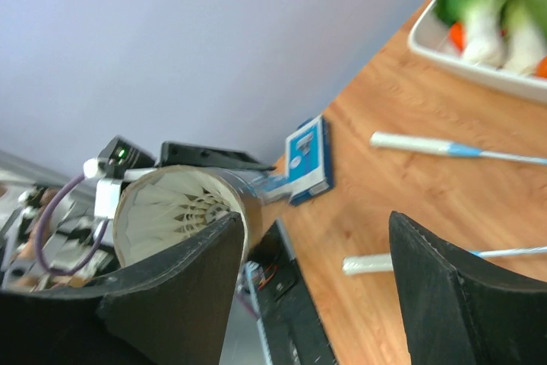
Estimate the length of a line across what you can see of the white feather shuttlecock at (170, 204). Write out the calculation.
Physical size ≈ 5.7 cm
Opposite edges: (113, 232), (220, 181)
Size in the image = √((220 - 113)² + (232 - 181)²) = 119 px
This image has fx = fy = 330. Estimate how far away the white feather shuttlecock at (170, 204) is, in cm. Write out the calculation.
Depth = focal length · physical size / size in the image = 330 · 5.7 / 119 = 15.8 cm
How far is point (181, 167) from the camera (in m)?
0.159
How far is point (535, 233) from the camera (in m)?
0.385
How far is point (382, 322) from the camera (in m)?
0.461
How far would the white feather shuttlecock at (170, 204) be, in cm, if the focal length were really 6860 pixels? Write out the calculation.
Depth = focal length · physical size / size in the image = 6860 · 5.7 / 119 = 328.6 cm
